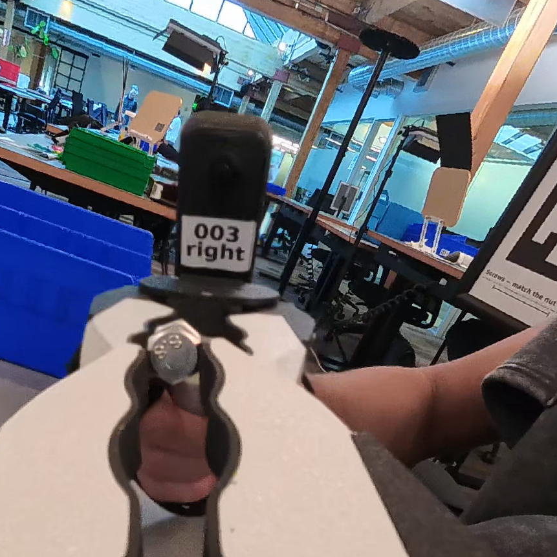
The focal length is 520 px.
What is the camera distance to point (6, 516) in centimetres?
6.5

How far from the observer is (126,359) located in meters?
0.111

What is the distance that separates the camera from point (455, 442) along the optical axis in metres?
0.463

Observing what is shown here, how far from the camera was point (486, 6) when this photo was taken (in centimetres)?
456.4

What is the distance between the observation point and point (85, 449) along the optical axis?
81 millimetres

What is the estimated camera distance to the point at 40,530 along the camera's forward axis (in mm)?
64

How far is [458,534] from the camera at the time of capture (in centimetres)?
7.5

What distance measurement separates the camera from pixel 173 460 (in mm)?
244
